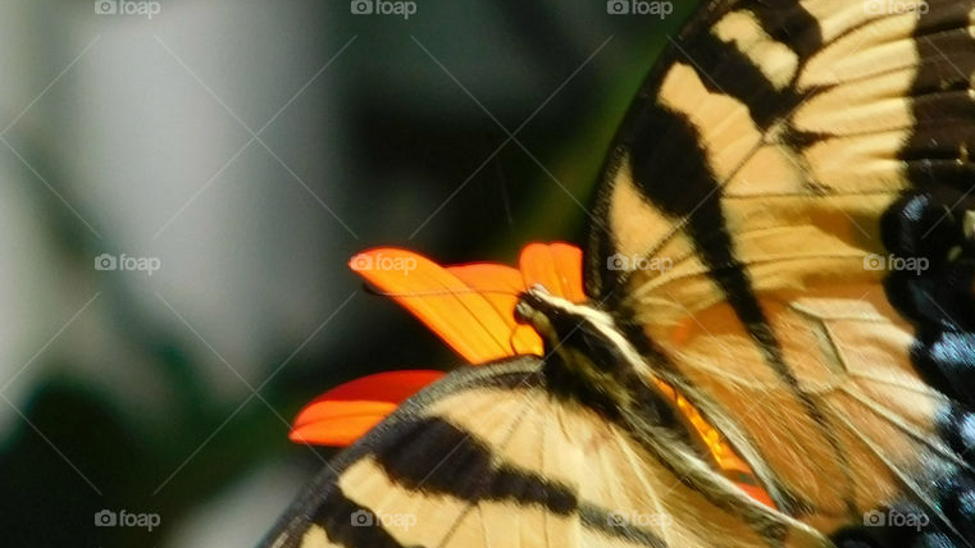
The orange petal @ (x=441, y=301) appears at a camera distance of 6.3 in.
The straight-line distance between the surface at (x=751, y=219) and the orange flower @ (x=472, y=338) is 0.8 in.
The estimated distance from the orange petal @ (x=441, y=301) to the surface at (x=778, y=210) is 1.0 in.
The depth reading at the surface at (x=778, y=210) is 6.1 in.
